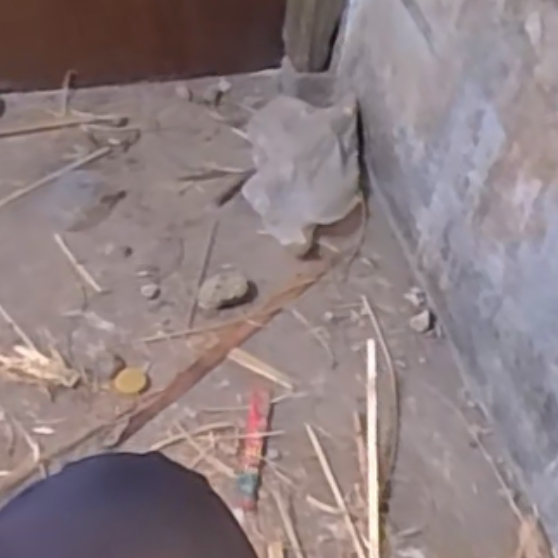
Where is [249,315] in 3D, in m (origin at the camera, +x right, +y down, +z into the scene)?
(-0.039, 0.048, 1.263)

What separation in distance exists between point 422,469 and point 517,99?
0.434m

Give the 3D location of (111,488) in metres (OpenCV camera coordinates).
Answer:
(-0.093, 0.116, 0.530)

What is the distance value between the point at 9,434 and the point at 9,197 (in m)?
0.399

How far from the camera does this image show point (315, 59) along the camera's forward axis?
5.051ft

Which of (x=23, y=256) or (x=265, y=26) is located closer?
(x=23, y=256)

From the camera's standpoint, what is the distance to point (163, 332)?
123.7cm

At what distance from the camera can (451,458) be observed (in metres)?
1.158

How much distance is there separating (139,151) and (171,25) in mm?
226

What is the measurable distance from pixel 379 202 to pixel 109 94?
0.471m

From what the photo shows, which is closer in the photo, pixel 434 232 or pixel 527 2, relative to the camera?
pixel 527 2

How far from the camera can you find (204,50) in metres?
1.579

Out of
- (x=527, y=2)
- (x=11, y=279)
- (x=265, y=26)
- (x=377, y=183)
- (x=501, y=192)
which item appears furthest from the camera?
(x=265, y=26)

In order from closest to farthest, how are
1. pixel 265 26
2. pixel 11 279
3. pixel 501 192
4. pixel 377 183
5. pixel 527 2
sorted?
pixel 527 2 → pixel 501 192 → pixel 11 279 → pixel 377 183 → pixel 265 26

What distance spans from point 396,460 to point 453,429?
0.095 meters

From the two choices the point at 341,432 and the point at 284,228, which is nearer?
the point at 341,432

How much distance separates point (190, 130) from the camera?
4.907 ft

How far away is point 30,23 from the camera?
1.477 meters

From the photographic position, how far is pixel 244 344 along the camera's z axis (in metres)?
1.238

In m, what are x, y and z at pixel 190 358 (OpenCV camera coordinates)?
(-0.112, 0.101, 1.217)

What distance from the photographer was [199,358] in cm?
121.7

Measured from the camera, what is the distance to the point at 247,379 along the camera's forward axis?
120.7 centimetres

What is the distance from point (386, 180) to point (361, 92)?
14.8 cm
